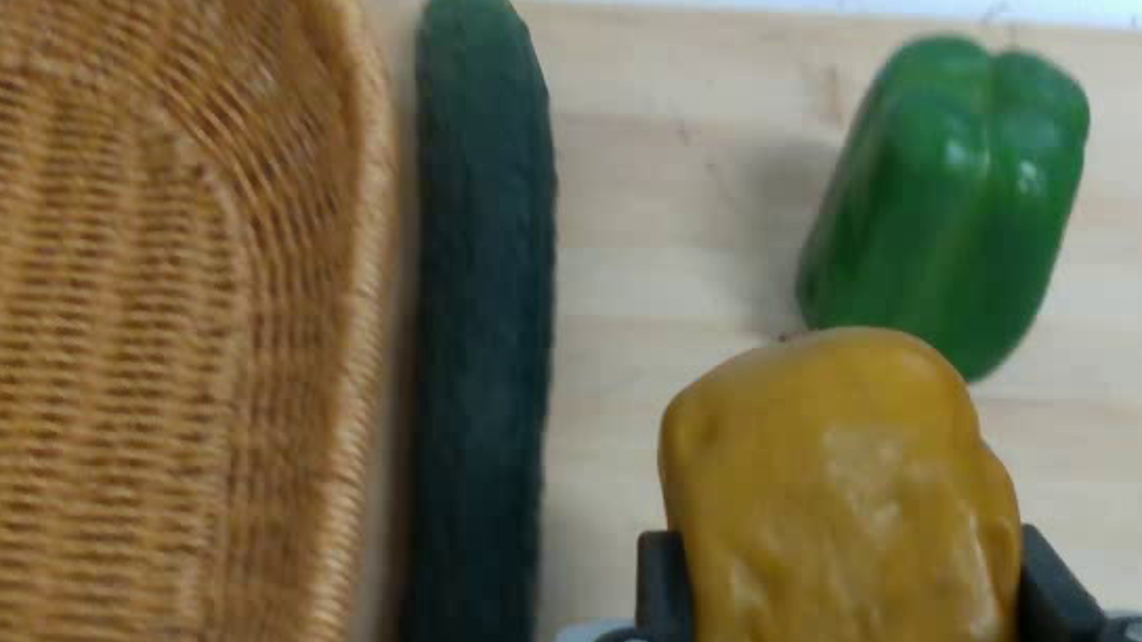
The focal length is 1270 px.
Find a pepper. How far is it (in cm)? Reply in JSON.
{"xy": [947, 200], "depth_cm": 30.7}
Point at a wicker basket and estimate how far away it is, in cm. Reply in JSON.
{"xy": [152, 408], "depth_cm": 34.3}
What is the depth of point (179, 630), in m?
0.321
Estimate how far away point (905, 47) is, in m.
0.323
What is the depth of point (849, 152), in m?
0.338
